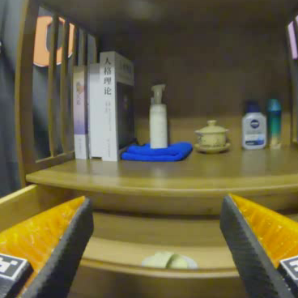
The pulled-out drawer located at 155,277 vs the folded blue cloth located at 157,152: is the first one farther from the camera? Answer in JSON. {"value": false}
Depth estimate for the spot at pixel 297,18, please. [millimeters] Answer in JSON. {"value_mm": 459}
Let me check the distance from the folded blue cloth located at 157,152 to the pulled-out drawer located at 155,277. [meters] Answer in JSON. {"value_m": 0.409}
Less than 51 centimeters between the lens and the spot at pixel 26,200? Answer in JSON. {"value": true}
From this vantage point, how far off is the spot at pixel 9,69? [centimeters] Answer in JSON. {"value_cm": 108.2}
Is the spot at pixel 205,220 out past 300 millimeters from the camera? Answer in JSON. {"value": true}
